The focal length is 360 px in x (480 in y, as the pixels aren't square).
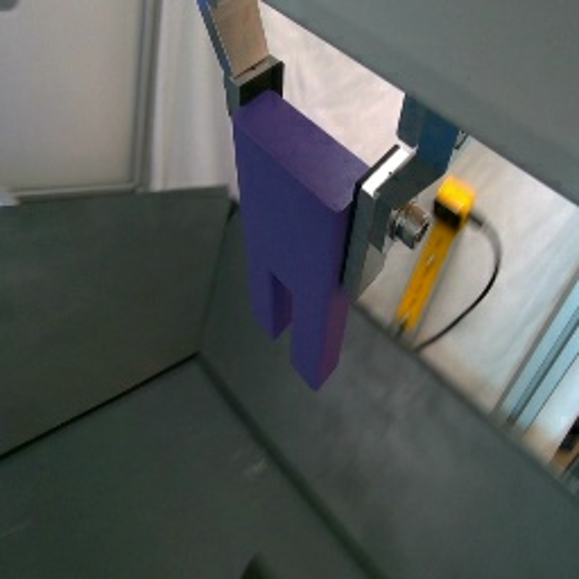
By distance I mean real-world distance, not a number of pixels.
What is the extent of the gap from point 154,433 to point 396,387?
0.330 metres

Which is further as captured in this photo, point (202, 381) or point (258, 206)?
point (202, 381)

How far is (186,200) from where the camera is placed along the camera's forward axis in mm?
594

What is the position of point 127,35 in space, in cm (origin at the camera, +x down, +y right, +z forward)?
(-45.7, -36.6, 83.0)

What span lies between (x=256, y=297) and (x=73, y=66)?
825mm

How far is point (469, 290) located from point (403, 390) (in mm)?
164

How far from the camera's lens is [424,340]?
587 mm

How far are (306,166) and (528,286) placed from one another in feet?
1.604

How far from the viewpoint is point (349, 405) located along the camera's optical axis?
0.493 meters

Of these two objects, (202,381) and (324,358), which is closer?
(324,358)

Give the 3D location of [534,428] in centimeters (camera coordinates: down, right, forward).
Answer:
(14.0, 34.4, 47.8)

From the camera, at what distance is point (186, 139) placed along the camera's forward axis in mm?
858

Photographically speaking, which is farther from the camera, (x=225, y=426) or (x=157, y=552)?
(x=225, y=426)

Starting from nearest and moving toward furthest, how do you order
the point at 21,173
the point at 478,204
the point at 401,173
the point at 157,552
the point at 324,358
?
1. the point at 401,173
2. the point at 324,358
3. the point at 157,552
4. the point at 478,204
5. the point at 21,173

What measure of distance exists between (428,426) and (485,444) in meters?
0.067

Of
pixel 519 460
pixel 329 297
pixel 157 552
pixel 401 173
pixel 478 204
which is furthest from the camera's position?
pixel 478 204

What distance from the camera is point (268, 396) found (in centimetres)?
52.6

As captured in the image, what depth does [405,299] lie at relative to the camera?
548mm

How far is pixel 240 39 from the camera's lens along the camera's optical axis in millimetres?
123

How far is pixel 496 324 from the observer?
0.511 metres

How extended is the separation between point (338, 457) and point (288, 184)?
0.411 metres

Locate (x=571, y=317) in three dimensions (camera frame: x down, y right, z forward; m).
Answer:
(0.023, 0.349, 0.424)

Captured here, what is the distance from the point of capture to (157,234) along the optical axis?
54.7cm
